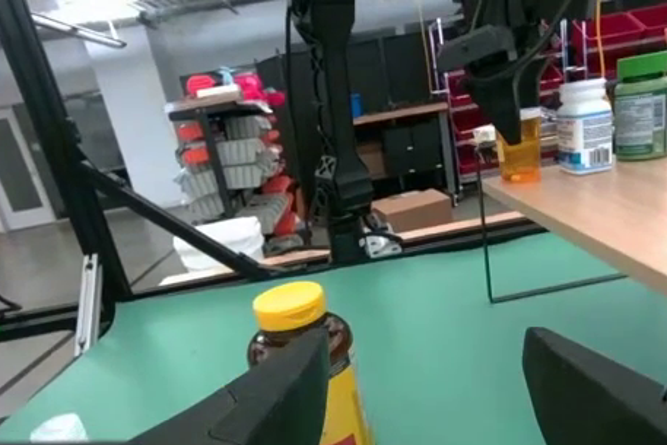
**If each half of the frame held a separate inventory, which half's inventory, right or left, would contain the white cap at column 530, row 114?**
Right.

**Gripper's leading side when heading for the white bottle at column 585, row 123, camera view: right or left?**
Right.

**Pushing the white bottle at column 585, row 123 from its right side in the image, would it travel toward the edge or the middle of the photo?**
The middle.

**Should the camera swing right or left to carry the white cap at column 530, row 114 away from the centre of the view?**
Left.

